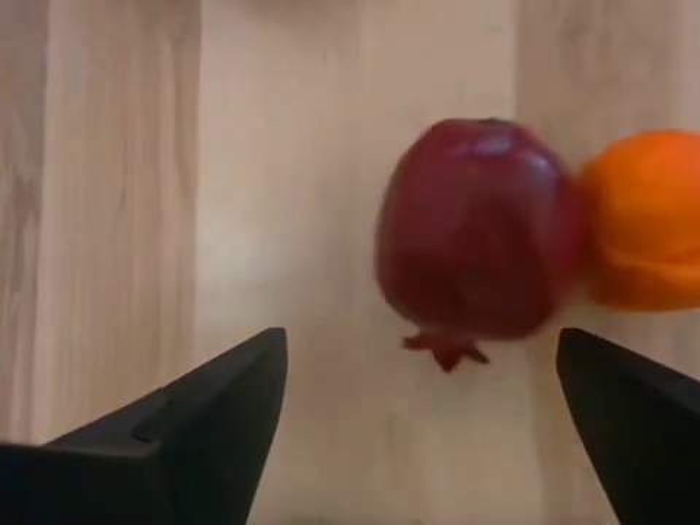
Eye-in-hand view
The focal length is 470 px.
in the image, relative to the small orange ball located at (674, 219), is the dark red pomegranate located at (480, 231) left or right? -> Left.
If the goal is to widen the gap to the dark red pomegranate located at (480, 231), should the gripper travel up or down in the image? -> Down.
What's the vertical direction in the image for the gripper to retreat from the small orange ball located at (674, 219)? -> Down.
